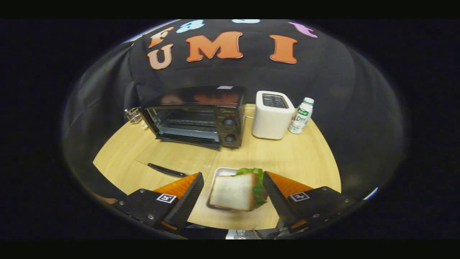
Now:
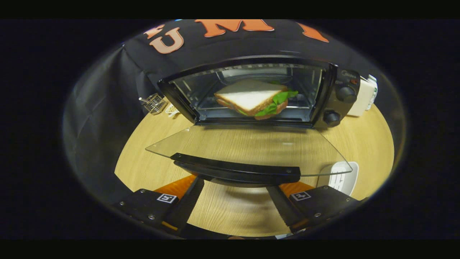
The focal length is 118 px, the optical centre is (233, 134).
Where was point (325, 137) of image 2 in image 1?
[234, 153]
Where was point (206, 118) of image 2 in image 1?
[163, 133]
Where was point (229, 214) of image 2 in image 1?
hidden
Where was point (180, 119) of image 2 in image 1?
[149, 131]
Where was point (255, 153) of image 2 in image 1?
[184, 158]
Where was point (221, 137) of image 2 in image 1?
[169, 147]
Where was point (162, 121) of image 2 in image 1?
[137, 130]
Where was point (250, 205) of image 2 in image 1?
hidden
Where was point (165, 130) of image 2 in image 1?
[137, 138]
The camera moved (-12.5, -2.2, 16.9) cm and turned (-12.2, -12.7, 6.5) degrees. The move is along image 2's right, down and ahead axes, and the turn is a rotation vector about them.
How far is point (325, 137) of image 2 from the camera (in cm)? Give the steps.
In image 1: (234, 153)
Lens distortion: too large to triangulate
Depth ≈ 21.7 cm
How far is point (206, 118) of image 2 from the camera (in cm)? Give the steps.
In image 1: (163, 133)
Lens distortion: too large to triangulate
Depth ≈ 32.5 cm
